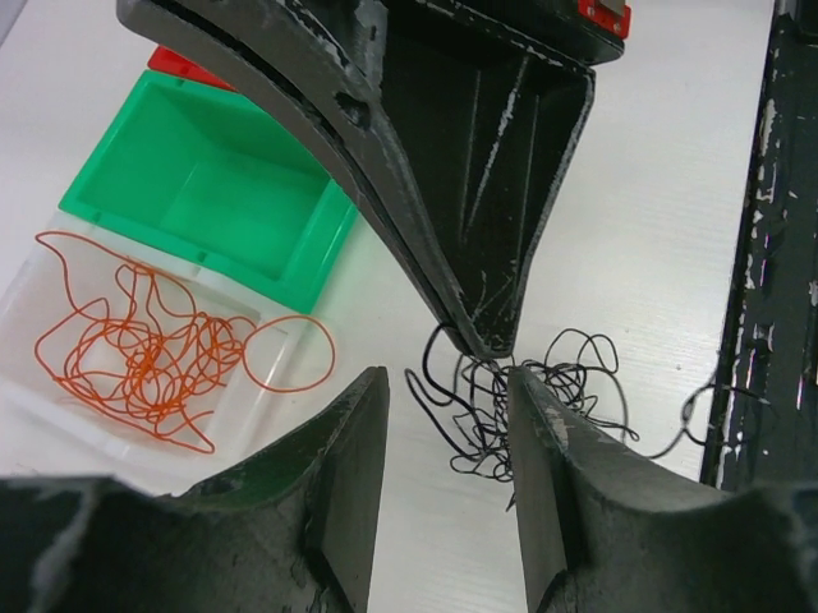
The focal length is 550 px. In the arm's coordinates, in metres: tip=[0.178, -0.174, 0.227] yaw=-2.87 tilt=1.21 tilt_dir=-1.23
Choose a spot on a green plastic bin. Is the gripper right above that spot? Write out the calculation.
Green plastic bin: pixel (198, 181)
Spot straight below the gripper: (515, 443)
Error right in the picture ≈ -0.252 m
Error up in the picture ≈ 0.214 m
Picture right, in the arm's axes = (cos(yaw), sin(yaw)) = (cos(-2.87), sin(-2.87)) = (-0.963, -0.268)
Picture up, in the arm's axes = (-sin(yaw), cos(yaw)) = (0.268, -0.963)
Move = error right · picture right + error up · picture up = -0.252 · (-0.963, -0.268) + 0.214 · (0.268, -0.963) = (0.300, -0.139) m
Goal = tip + move = (0.178, -0.174) + (0.300, -0.139) = (0.478, -0.313) m
Distance to move = √(0.300² + (-0.139)²) = 0.331 m
Lined up (within 0.02 m)? 0.331 ≥ 0.02, so no
